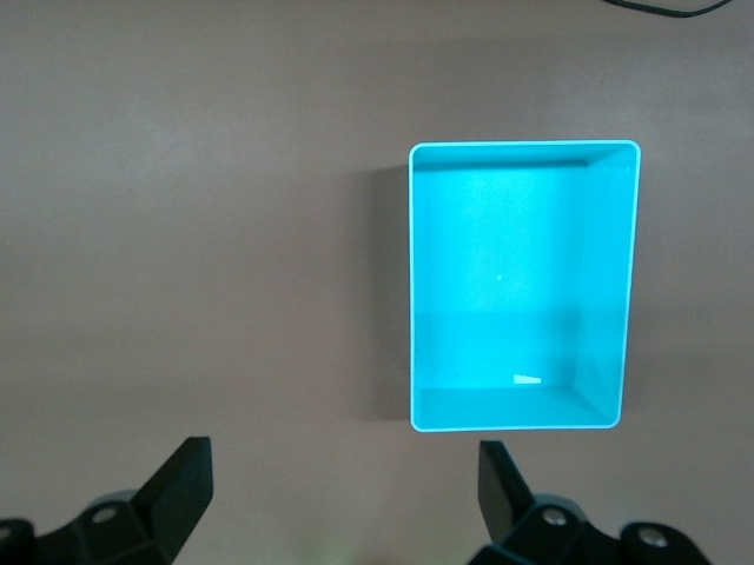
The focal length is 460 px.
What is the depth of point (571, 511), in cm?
10.6
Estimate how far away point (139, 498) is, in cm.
11.5
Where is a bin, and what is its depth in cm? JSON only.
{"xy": [524, 407], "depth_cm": 55.4}
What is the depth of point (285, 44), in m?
0.55
